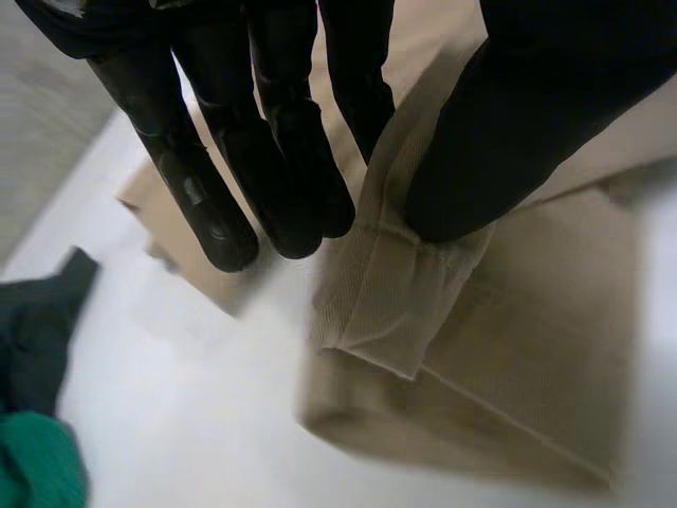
> Report the depth value at the spot at (68,142). Give it in metres.
0.635 meters
> Report the depth value at the spot at (90,294). Give it in metres.
0.382 meters
> Report the depth value at the spot at (297,313). Give it in metres.
0.239 meters
> Report the depth value at the spot at (3,238). Give it in metres.
0.604 meters
